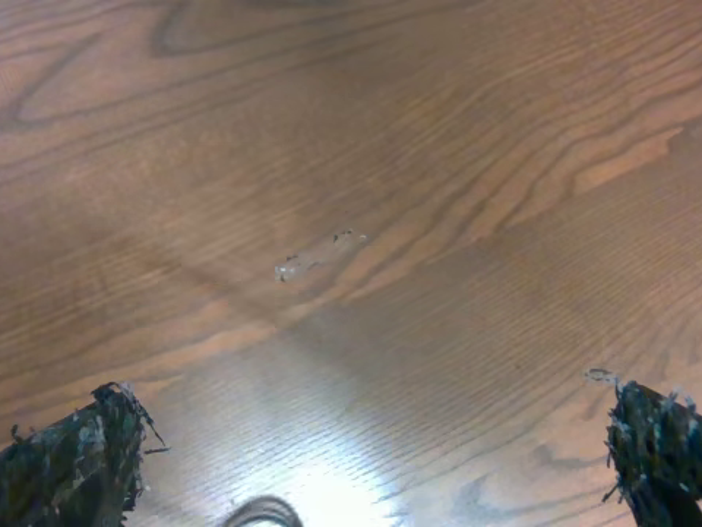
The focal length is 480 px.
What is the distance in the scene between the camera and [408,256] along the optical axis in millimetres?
402

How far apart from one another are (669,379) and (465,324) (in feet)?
0.631

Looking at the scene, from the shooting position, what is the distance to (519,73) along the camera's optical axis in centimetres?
41.7

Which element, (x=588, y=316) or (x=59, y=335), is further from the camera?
(x=588, y=316)

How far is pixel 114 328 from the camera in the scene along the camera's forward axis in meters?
0.384

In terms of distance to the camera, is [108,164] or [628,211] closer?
[108,164]

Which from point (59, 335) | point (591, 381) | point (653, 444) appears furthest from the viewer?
point (591, 381)

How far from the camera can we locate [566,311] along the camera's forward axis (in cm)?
40.8

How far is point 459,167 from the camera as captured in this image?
0.409 meters

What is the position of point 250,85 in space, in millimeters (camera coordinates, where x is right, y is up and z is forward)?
(-84, 150, 401)

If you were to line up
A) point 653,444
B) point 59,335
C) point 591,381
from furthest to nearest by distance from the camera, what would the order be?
point 591,381 > point 59,335 > point 653,444

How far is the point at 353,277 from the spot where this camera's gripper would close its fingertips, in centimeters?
30.4

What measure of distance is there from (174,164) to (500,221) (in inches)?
11.00

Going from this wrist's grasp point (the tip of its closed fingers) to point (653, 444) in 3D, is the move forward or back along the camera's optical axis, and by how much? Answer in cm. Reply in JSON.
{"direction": "back", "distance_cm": 1.7}

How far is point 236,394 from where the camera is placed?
387 millimetres

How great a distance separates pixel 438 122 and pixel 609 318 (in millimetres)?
229

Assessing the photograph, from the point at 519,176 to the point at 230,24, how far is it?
28.1cm

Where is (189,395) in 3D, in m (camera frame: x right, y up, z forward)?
(-0.130, -0.106, 0.385)

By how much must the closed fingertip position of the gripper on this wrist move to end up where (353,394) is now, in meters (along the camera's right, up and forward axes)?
(0.000, -0.074, 0.298)

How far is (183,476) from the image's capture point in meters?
0.381

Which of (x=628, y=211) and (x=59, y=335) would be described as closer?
(x=59, y=335)

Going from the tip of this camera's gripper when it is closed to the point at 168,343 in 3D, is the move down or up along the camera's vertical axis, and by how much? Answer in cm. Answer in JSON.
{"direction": "down", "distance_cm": 3.0}

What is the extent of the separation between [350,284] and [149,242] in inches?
6.56

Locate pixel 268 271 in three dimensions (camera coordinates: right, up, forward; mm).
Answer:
(-68, -7, 394)

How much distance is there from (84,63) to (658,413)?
45.7cm

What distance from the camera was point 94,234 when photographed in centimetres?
38.7

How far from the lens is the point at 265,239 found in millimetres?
395
